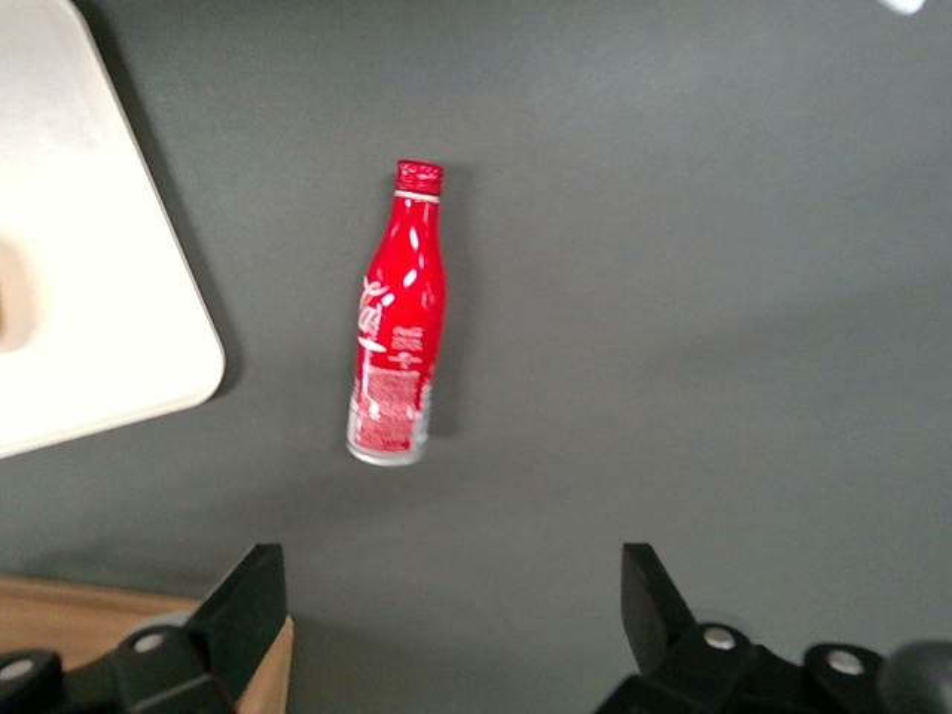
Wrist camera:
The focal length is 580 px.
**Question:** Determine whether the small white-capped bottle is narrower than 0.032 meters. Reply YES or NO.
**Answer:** No small white-capped bottle in view

